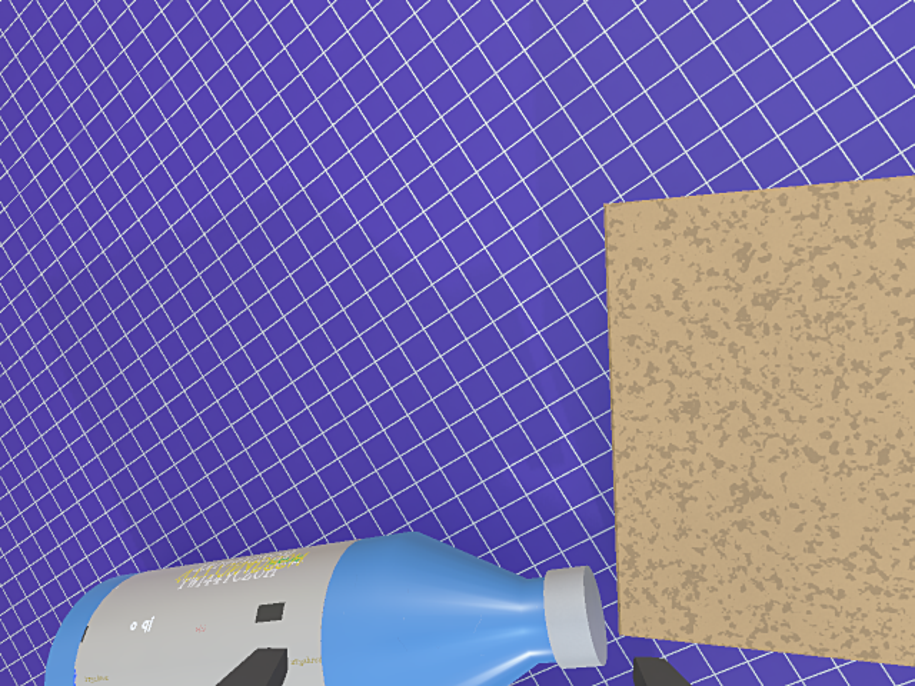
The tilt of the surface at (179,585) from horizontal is 73 deg.
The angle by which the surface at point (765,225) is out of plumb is 90 deg.
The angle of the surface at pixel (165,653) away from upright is 61 deg.
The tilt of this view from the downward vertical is 18 deg.
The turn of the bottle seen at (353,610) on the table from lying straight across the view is 15 deg.
